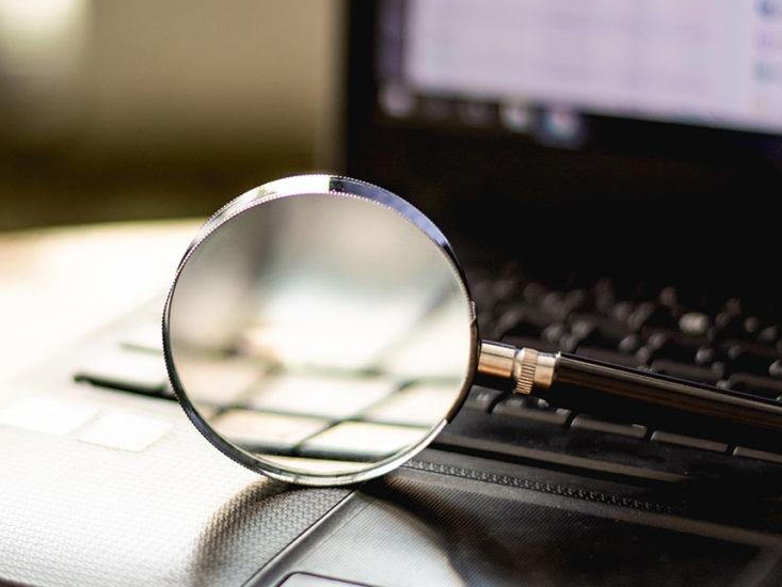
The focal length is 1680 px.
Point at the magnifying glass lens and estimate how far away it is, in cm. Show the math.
Pixel: (319, 331)
Endpoints: (179, 268), (464, 393)
Size in pixels = √((464 − 179)² + (393 − 268)²) = 311 px
Real size ≈ 6.0 cm
Distance from the camera = focal length × real size / size in pixels = 1680 × 6.0 / 311 = 32.4 cm
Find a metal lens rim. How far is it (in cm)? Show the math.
Pixel: (294, 191)
Endpoints: (290, 482), (334, 176)
Size in pixels = √((334 − 290)² + (482 − 176)²) = 309 px
Real size ≈ 5.9 cm
Distance from the camera = focal length × real size / size in pixels = 1680 × 5.9 / 309 = 32.1 cm
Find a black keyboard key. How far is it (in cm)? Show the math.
Pixel: (608, 426)
Endpoints: (571, 421), (645, 433)
Size in pixels = √((645 − 571)² + (433 − 421)²) = 75 px
Real size ≈ 1.5 cm
Distance from the camera = focal length × real size / size in pixels = 1680 × 1.5 / 75 = 33.6 cm
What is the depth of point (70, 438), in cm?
33.9
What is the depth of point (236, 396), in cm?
32.9
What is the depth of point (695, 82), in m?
0.434
